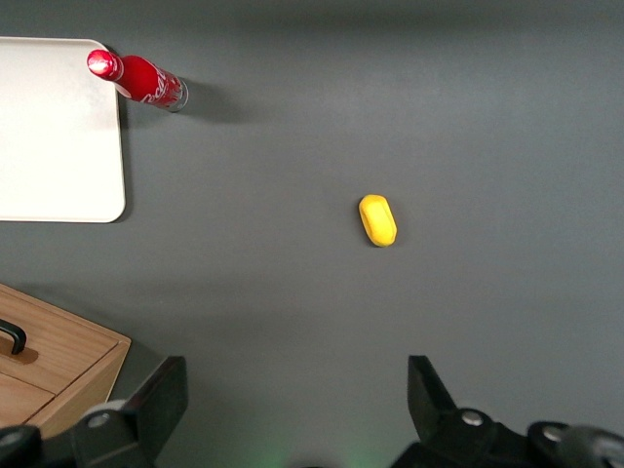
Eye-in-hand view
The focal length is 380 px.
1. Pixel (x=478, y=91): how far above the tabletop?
It's 0 millimetres up.
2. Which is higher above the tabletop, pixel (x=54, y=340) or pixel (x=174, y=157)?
Pixel (x=54, y=340) is higher.
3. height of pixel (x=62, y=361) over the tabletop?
Its height is 114 millimetres.
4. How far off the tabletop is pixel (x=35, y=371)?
Its height is 147 millimetres.
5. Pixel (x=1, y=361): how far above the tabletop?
Its height is 154 millimetres.
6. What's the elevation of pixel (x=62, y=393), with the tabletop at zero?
Its height is 164 millimetres.
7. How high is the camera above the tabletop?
The camera is at 587 millimetres.
